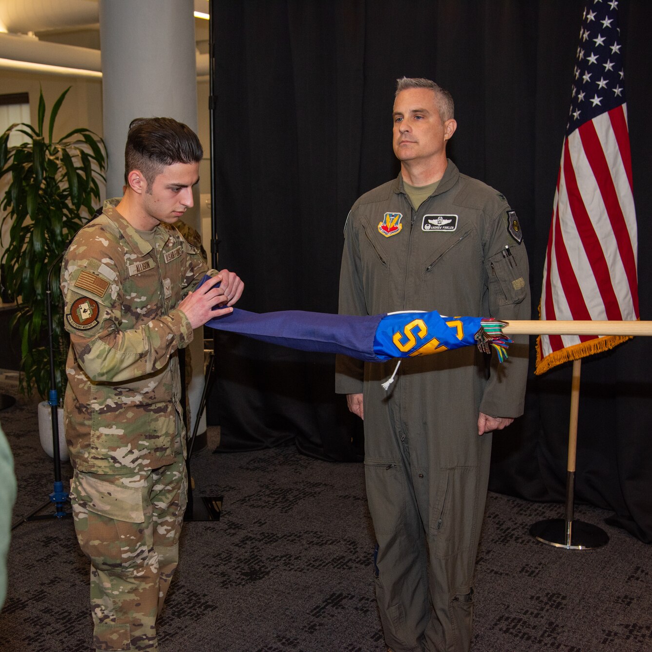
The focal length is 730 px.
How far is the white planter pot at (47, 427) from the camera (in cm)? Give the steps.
Edges: (46, 400), (52, 456)
Actual size ≈ 33.5 cm
Apparent size = √((52 − 46)² + (456 − 400)²) = 56 px
Distance from the camera = focal length × actual size / apparent size = 730 × 33.5 / 56 = 436.7 cm
